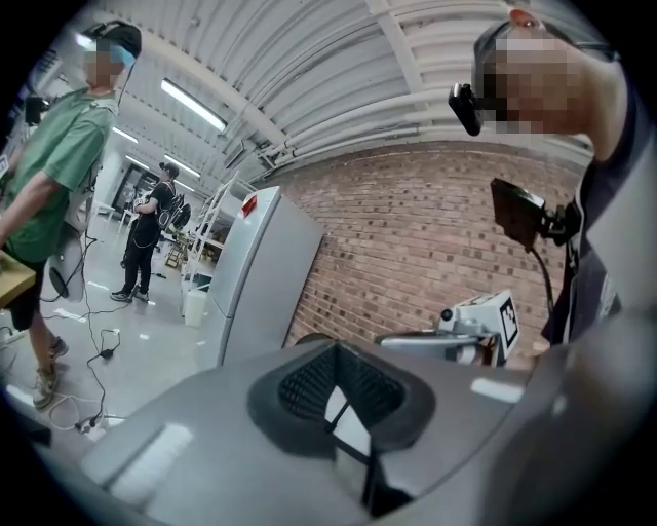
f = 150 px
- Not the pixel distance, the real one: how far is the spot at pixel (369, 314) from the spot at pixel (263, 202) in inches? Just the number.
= 38.5
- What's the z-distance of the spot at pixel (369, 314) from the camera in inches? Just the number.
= 37.1
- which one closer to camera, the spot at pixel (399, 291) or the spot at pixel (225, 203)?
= spot at pixel (399, 291)
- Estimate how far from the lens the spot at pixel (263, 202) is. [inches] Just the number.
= 35.4
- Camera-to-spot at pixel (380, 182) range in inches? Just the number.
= 47.7
